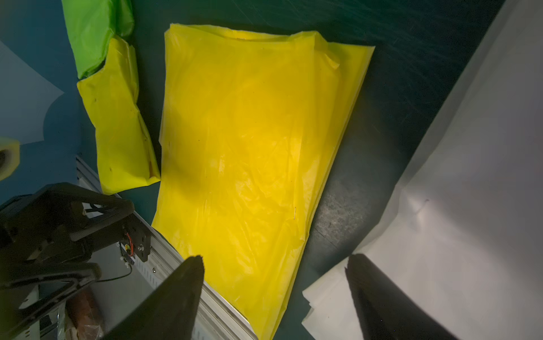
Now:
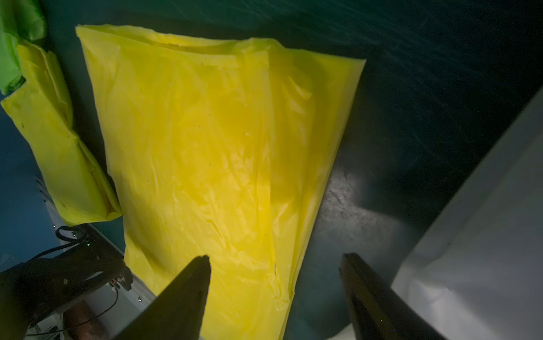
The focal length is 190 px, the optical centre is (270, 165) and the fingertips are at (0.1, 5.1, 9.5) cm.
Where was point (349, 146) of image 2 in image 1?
[359, 107]
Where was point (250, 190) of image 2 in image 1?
[283, 139]
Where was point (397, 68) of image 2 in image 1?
[394, 54]
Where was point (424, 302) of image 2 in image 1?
[409, 209]
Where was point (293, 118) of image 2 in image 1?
[325, 81]
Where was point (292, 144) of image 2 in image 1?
[320, 99]
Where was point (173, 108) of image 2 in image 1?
[233, 80]
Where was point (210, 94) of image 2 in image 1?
[265, 70]
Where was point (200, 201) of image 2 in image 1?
[242, 152]
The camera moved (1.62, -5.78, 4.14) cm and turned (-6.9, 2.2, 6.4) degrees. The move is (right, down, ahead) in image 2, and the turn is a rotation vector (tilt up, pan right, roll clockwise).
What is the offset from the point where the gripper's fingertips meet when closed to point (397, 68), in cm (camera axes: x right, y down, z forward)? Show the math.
Same point in image 1: (394, 54)
Lens distortion: small, but non-square pixels can throw off triangulation
Depth ≈ 8.9 cm
Right of the camera ≈ 5.9 cm
Down from the camera ≈ -4.2 cm
Offset = (right, down, depth) - fingertips = (5.9, -4.2, 8.9) - (0.1, 5.1, 9.5) = (5.8, -9.3, -0.6) cm
If I closed now, would that point be between the fingertips? no
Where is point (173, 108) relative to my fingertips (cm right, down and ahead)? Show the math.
Same point in image 1: (233, 80)
Lens distortion: small, but non-square pixels can throw off triangulation
Depth ≈ 13.3 cm
Right of the camera ≈ -6.8 cm
Down from the camera ≈ -3.7 cm
Offset = (right, down, depth) - fingertips = (-6.8, -3.7, 13.3) - (0.1, 5.1, 9.5) = (-6.9, -8.8, 3.8) cm
If I closed now, would that point be between the fingertips? no
